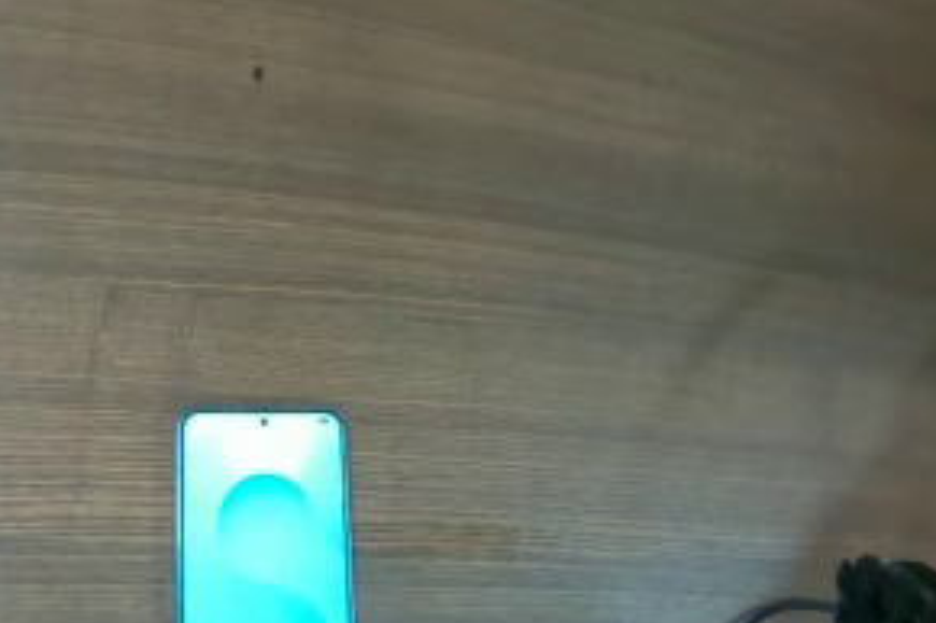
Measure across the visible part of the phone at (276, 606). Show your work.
Actual size ≈ 6.9 cm
Edges: (179, 608), (354, 606)
Size in the image = √((354 − 179)² + (608 − 606)²) = 175 px
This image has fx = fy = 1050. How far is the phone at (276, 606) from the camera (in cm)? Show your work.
Distance from the camera = focal length × actual size ÷ size in the image = 1050 × 6.9 ÷ 175 = 41.4 cm
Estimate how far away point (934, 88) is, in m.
0.658
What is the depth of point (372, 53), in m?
0.512
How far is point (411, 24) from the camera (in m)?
0.525
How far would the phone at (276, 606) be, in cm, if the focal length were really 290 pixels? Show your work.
Distance from the camera = focal length × actual size ÷ size in the image = 290 × 6.9 ÷ 175 = 11.4 cm
